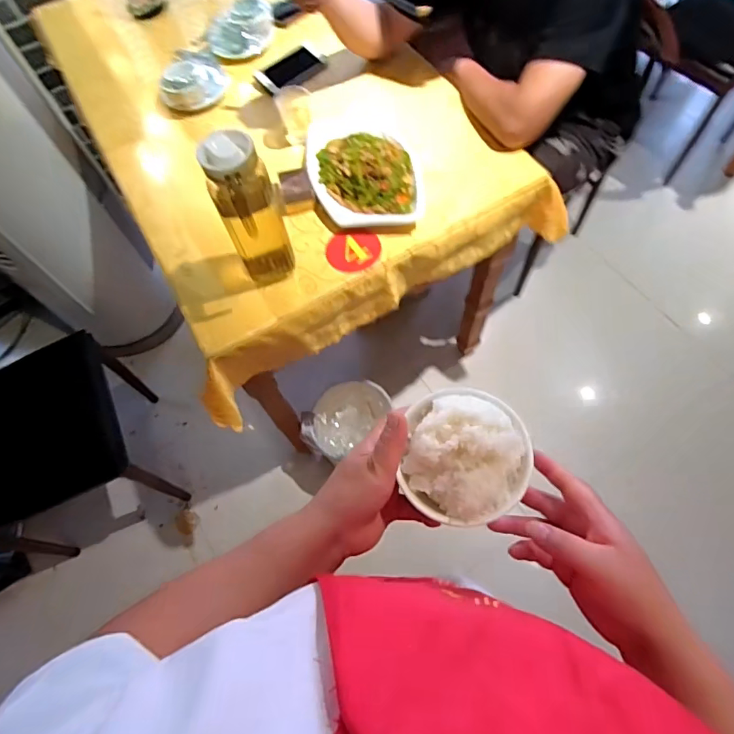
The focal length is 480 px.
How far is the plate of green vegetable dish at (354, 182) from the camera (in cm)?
86.1
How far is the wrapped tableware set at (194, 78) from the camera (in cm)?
98.4
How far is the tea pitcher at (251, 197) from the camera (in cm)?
71.2
